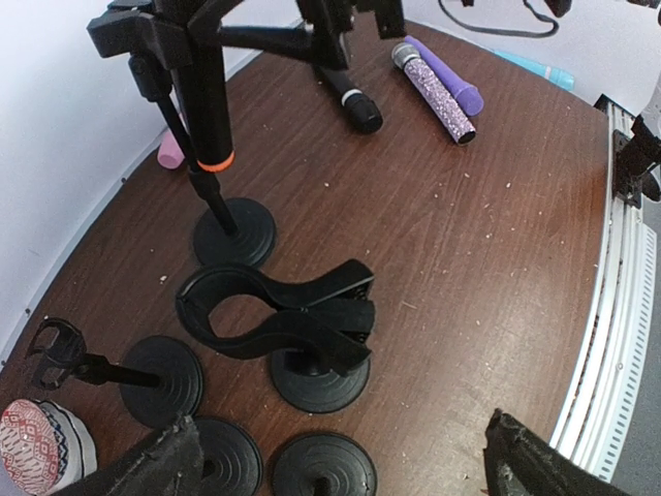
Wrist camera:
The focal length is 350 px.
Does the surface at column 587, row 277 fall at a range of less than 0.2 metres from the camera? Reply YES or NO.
NO.
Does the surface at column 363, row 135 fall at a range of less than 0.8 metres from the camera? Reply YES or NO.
YES.
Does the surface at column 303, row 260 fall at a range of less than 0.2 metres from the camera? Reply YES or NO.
NO.
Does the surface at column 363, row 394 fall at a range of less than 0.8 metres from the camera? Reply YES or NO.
YES.
